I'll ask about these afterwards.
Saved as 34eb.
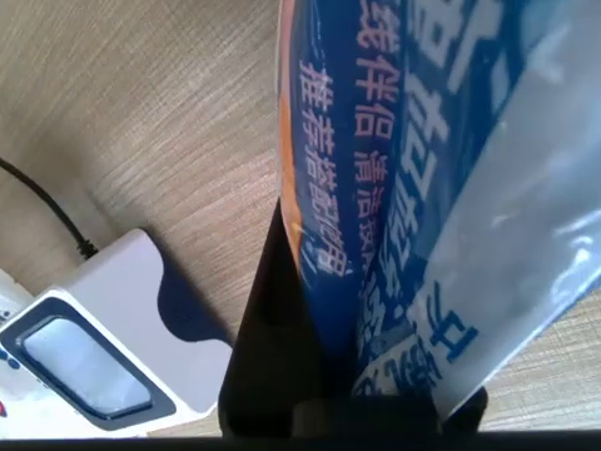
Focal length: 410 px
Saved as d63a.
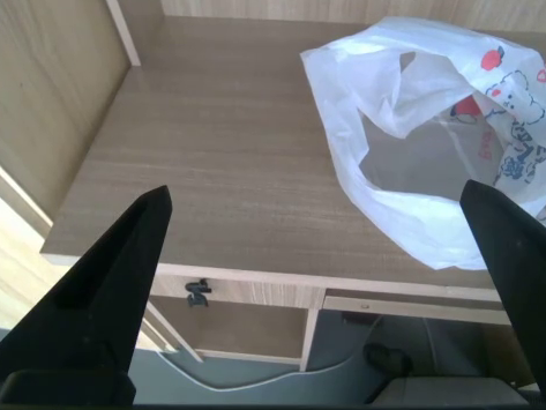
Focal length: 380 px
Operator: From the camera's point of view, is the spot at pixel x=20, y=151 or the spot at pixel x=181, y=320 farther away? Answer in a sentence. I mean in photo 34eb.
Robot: Between the spot at pixel x=181, y=320 and the spot at pixel x=20, y=151, the greater distance from the camera belongs to the spot at pixel x=20, y=151.
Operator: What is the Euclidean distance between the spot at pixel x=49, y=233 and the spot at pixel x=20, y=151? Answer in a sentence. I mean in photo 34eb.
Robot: A string stretched from the spot at pixel x=49, y=233 to the spot at pixel x=20, y=151 would measure 2.3 inches.
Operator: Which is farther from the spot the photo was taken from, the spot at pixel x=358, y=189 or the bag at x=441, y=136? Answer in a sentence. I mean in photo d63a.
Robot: From the camera's viewpoint, the farther of the spot at pixel x=358, y=189 and the bag at x=441, y=136 is the bag at x=441, y=136.
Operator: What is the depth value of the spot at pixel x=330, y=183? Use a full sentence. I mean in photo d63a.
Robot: The distance between the camera and the spot at pixel x=330, y=183 comes out to 18.2 inches.
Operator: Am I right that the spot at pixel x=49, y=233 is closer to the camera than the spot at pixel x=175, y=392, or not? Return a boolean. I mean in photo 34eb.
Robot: False
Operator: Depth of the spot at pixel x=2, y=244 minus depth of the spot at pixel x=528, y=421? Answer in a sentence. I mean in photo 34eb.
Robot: Taking the spot at pixel x=528, y=421 as the reference, the spot at pixel x=2, y=244 is farther away by 4.4 inches.
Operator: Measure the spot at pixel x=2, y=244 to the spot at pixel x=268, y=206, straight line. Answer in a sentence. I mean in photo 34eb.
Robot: The direct distance between the spot at pixel x=2, y=244 and the spot at pixel x=268, y=206 works out to 9.6 inches.
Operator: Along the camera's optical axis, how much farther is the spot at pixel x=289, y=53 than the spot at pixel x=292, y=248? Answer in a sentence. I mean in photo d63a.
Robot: Along the optical axis, the spot at pixel x=289, y=53 lies beyond the spot at pixel x=292, y=248 by 7.9 inches.
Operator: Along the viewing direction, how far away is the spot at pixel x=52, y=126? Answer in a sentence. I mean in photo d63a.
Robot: Relative to the camera, the spot at pixel x=52, y=126 sits at a depth of 18.0 inches.
